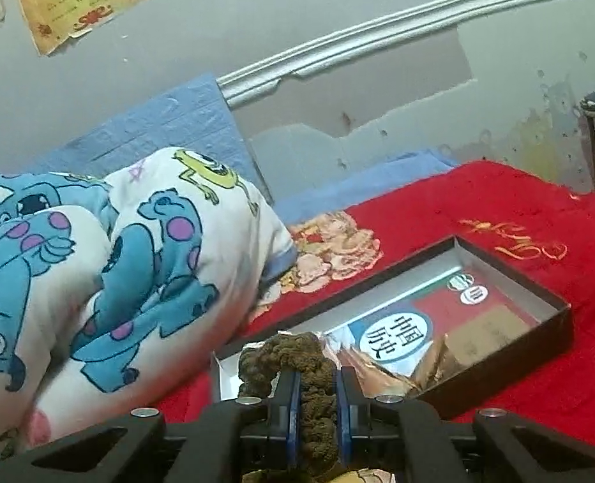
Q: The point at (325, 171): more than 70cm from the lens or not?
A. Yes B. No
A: A
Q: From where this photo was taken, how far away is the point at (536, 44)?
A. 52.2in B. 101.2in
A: A
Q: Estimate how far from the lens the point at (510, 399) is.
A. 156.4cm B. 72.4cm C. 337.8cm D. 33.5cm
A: D
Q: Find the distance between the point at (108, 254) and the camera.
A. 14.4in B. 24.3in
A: B
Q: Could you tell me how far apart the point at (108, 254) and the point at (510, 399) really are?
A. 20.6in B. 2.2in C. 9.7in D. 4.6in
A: A
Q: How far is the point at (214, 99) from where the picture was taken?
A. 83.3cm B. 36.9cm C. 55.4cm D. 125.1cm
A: D
